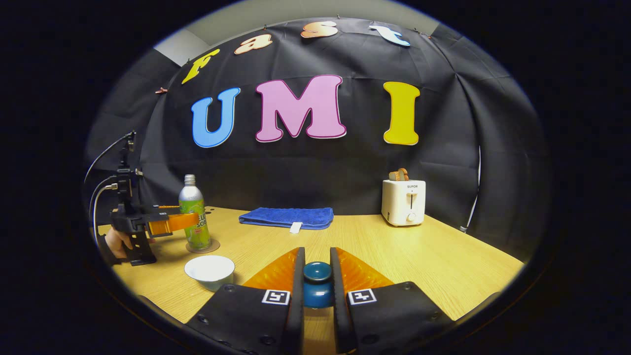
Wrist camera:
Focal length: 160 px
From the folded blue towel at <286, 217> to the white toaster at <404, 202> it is 17.5 inches.
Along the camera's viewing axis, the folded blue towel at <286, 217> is 24.0 inches out.
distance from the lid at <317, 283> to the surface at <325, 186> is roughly 23.1 inches
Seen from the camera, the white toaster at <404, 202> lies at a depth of 17.7 inches.
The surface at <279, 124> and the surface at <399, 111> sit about 20.1 inches from each other.
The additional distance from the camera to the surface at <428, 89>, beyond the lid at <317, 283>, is 14.6 inches.
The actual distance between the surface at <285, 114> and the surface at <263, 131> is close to 5.1 inches.
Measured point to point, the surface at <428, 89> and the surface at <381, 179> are 21.7 inches apart.
